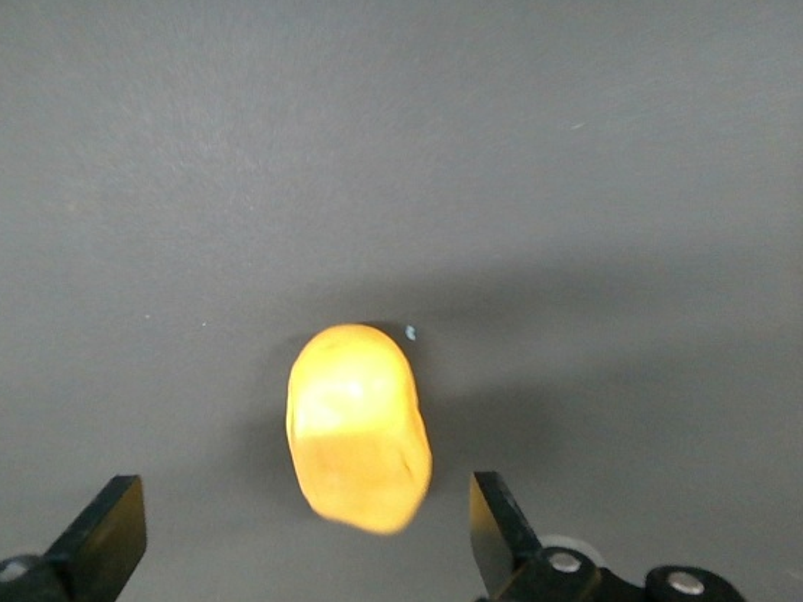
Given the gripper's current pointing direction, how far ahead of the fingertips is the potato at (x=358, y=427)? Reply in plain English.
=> The forward distance from the fingertips along the gripper's axis to the potato at (x=358, y=427) is 57 mm.
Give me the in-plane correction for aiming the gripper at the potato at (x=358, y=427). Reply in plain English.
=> Centering the claw on the potato at (x=358, y=427) means moving it 16 mm to the right and 7 mm up.
